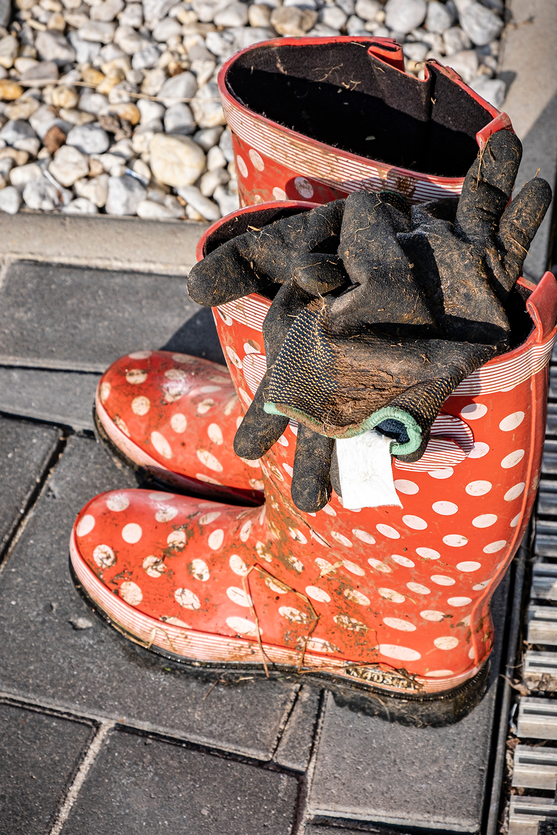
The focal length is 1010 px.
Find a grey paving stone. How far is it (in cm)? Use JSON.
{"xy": [299, 731], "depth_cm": 68.6}
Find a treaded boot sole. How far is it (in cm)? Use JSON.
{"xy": [340, 691], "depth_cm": 68.7}
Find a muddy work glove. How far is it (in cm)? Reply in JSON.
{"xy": [293, 288], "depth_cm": 51.2}
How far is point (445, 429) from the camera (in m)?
0.512
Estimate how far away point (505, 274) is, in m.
0.511
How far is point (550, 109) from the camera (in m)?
1.031
